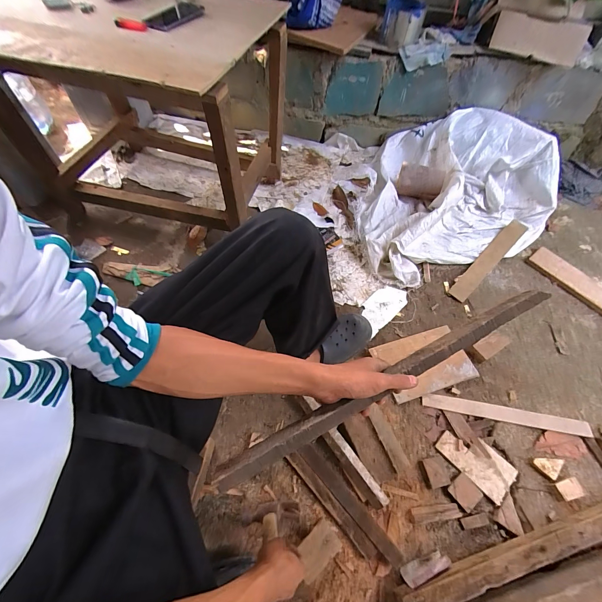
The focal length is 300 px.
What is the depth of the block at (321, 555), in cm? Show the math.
Opposite edges: (337, 536), (302, 580)
True size ~ 11.7 cm
Size in pixels = sqrt((337 - 302)**2 + (580 - 536)**2) = 56 px
Distance from the camera = focal length * true size / size in pixels = 300 * 11.7 / 56 = 62.7 cm
